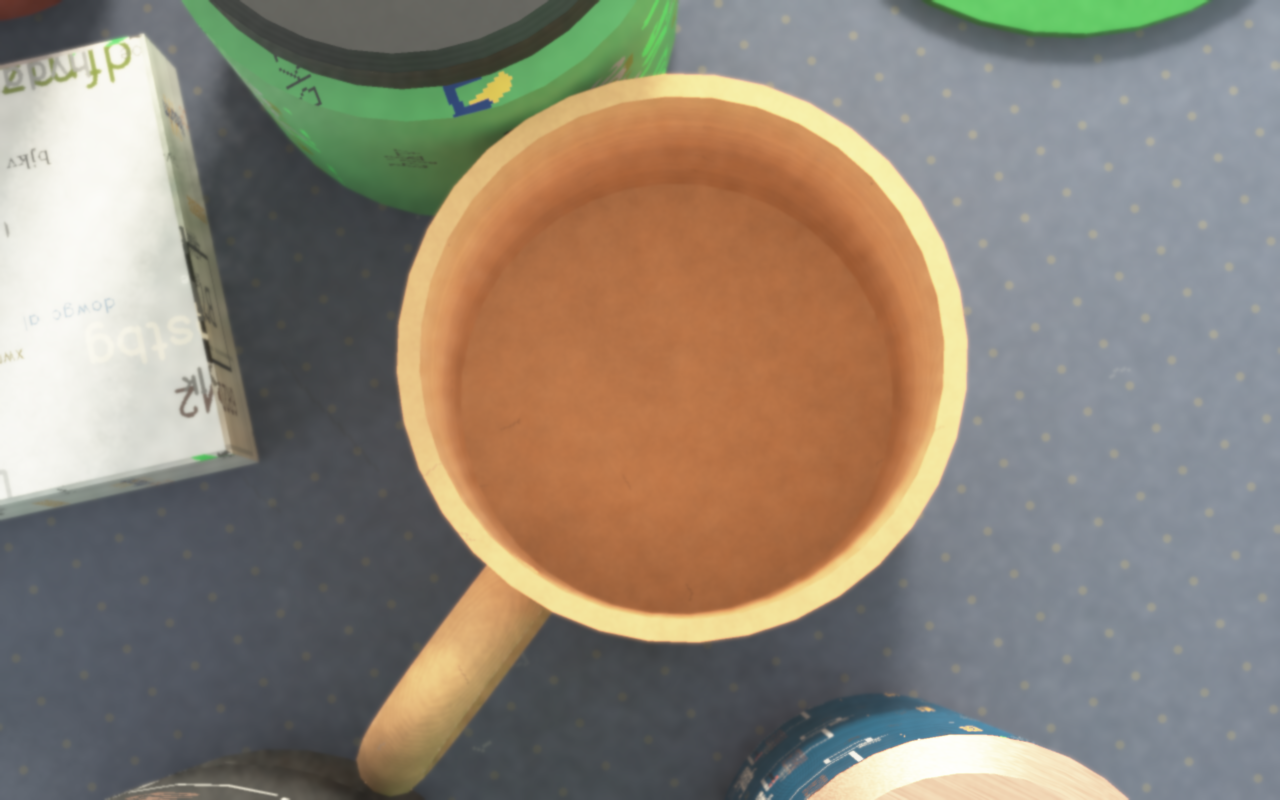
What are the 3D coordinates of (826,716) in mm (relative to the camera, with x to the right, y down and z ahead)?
(28, 47, 401)

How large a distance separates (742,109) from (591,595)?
4.00 inches

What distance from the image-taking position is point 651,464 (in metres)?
0.44

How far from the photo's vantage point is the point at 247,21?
1.089 feet

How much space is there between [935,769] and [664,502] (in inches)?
5.40

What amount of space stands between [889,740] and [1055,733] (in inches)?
4.92

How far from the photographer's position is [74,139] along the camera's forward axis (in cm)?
41.7

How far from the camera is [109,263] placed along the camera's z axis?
16.36 inches

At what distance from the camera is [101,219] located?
16.37 inches

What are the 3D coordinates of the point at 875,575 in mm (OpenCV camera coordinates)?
(38, 29, 441)

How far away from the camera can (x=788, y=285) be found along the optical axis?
0.44 m

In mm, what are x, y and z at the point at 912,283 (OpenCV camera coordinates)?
(38, -16, 383)

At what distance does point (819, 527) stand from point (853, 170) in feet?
0.28

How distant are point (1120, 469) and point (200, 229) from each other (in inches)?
6.06

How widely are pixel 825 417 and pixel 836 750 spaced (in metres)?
0.11

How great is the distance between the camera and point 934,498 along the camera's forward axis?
1.451ft

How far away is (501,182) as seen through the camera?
373 mm

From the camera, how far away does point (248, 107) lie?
1.467 feet
